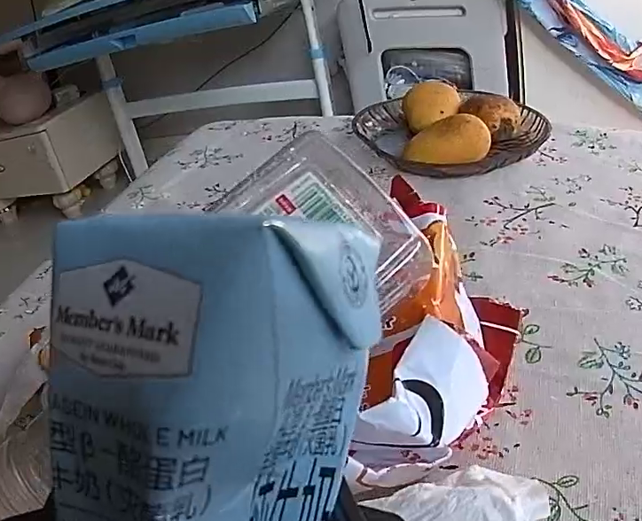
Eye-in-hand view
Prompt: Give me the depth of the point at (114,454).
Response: The depth is 68 mm.

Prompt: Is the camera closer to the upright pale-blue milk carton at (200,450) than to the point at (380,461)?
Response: Yes.

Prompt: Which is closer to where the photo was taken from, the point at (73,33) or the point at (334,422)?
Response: The nearer one is the point at (334,422).

